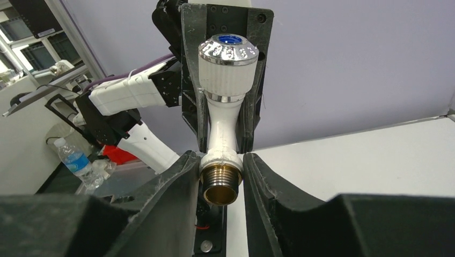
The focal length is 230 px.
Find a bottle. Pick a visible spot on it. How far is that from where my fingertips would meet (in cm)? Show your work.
Where the fingertips would meet: pixel (221, 155), depth ≈ 14.9 cm
Bottle: pixel (73, 158), depth ≈ 79.1 cm
Ahead = object depth − fingertip depth = 79.1 − 14.9 = 64.2 cm
Right of the fingertips ≈ -52.4 cm
Down from the fingertips ≈ 8.8 cm
Total distance = √(ahead² + right² + down²) = √(64.2² + (-52.4)² + 8.8²) = 83.3 cm
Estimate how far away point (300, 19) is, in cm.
60.1
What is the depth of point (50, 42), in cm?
224.6
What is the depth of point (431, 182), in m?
0.56
